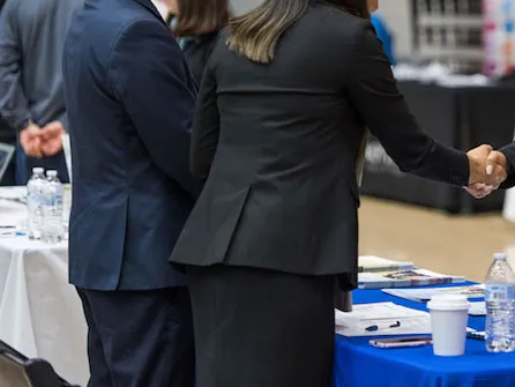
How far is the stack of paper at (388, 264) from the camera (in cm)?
600.5
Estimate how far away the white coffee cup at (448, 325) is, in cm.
438.8
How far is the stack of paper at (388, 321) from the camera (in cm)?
490.7
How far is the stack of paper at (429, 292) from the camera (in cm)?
545.2
